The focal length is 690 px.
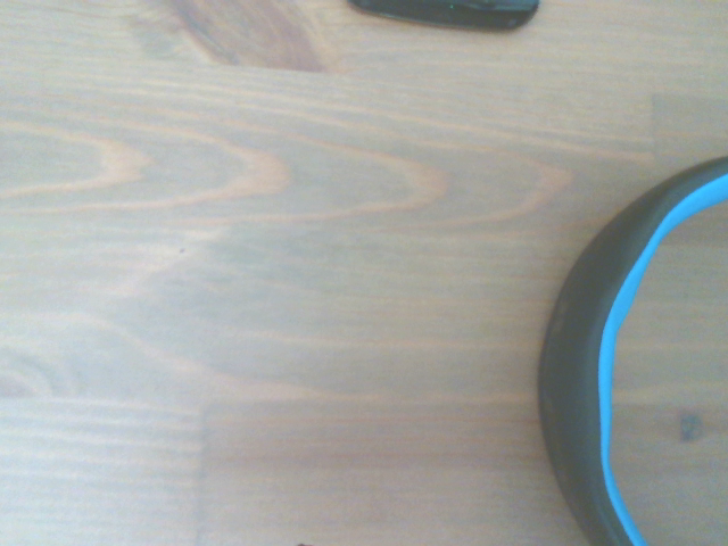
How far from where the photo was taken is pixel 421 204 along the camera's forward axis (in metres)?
0.198

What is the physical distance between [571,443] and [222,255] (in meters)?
0.103

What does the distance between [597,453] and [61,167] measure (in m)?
0.156

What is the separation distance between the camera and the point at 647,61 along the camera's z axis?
8.32 inches

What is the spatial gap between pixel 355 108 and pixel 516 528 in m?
0.126

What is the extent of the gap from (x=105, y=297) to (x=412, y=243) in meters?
0.085

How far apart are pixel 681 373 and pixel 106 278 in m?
0.164

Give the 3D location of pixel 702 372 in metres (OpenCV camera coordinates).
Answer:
(0.098, 0.031, 0.203)

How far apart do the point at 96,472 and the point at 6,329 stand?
4.4cm

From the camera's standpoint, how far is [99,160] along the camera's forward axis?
188 millimetres

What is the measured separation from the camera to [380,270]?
19.5cm

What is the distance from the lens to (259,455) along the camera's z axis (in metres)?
0.185

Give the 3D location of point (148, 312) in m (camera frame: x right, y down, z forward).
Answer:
(-0.058, 0.012, 0.186)

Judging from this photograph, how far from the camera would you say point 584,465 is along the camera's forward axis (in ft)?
0.556

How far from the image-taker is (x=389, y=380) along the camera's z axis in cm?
19.2

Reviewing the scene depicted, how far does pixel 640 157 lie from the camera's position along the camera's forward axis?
20.8cm

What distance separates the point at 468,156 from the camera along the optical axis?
0.661 feet

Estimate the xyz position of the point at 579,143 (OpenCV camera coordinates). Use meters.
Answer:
(0.064, -0.037, 0.206)
